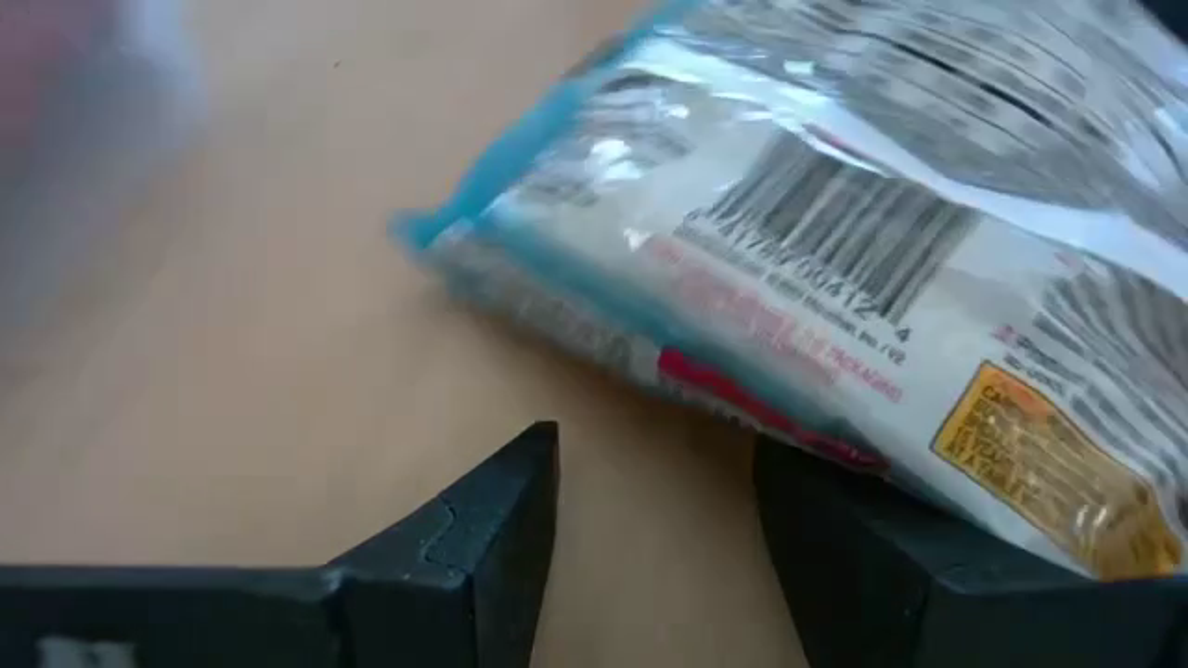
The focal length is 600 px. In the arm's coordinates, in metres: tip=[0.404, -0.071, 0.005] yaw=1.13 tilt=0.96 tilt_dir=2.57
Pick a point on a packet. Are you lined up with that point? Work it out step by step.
Packet: at (826, 214)
Spot straight below the gripper: (654, 444)
Offset right in the image ≈ 0.011 m
Offset up in the image ≈ 0.012 m
Image right, in the arm's axes = (cos(yaw), sin(yaw)) = (cos(1.13), sin(1.13)) = (0.427, 0.904)
Image up, in the arm's axes = (-sin(yaw), cos(yaw)) = (-0.904, 0.427)
Move = offset right · image right + offset up · image up = 0.011 · (0.427, 0.904) + 0.012 · (-0.904, 0.427) = (-0.006, 0.015) m
Goal = tip + move = (0.404, -0.071) + (-0.006, 0.015) = (0.398, -0.056) m
Distance to move = √((-0.006)² + 0.015²) = 0.016 m
Lined up (within 0.02 m)? 0.016 < 0.02, so yes
